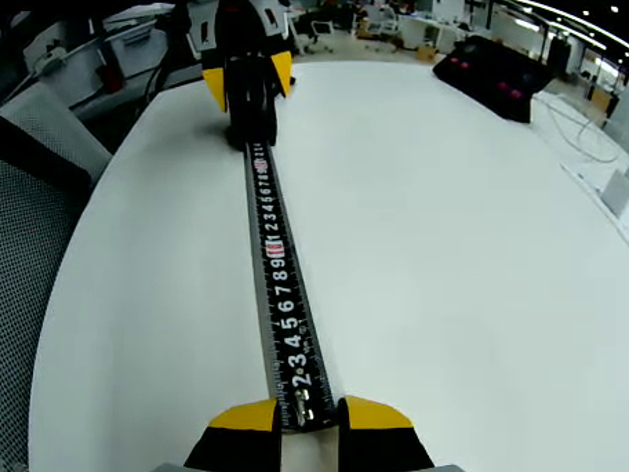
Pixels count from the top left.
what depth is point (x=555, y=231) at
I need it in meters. 0.199 meters.
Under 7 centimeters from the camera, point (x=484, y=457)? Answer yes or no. No.
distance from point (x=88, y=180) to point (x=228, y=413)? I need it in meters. 0.300 meters.
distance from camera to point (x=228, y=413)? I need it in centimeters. 7.9 centimeters.
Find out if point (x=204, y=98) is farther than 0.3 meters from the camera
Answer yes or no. Yes.
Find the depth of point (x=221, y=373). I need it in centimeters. 13.1 centimeters.
